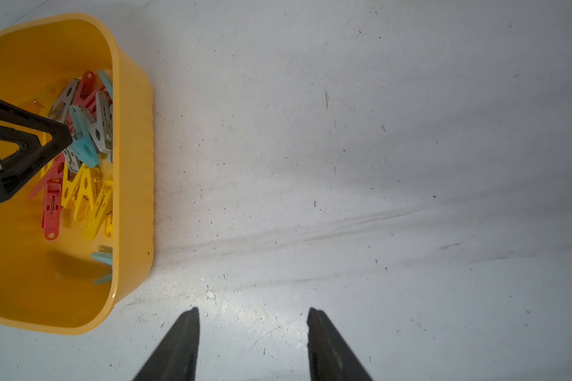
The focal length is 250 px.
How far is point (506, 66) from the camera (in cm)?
18.6
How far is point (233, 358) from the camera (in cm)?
23.0
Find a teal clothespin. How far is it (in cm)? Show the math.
Pixel: (83, 145)
Endpoints: (77, 106), (86, 165)
Apparent span = √((86 - 77)² + (165 - 106)²) = 60 px
True span ≈ 5.8 cm
Depth = focal length × true span / apparent span = 250 × 5.8 / 60 = 24.2 cm
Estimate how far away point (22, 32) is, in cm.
21.9
